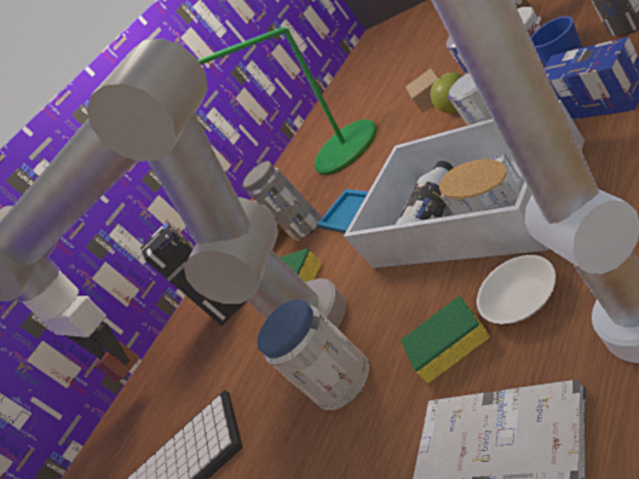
Q1. Distance, the box at pixel (598, 79) to the spot at pixel (293, 281)?
A1. 19.9 inches

Q2. ok so the spot at pixel (120, 188) and the box at pixel (598, 79), which one is further away from the camera in this shot
A2. the spot at pixel (120, 188)

Q3. Let me check the distance from the spot at pixel (356, 200) to the jar at pixel (314, 355).
A3. 18.4 inches

